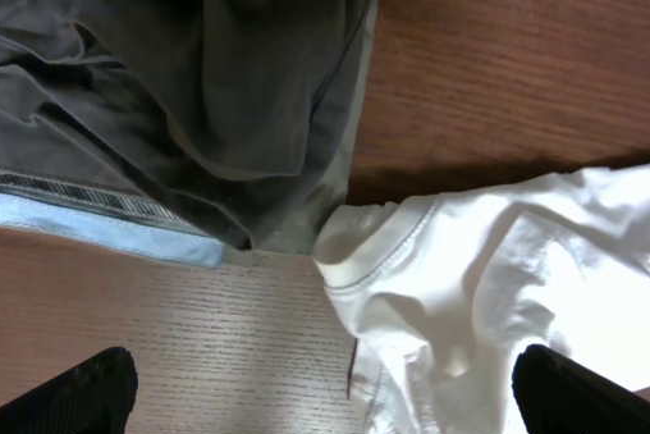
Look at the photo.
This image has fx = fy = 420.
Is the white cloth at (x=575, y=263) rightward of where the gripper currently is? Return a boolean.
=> true
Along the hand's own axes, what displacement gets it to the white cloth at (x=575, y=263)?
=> 4.9 in right, then 1.5 in down, then 4.2 in forward
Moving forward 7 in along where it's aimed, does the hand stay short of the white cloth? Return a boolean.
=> false
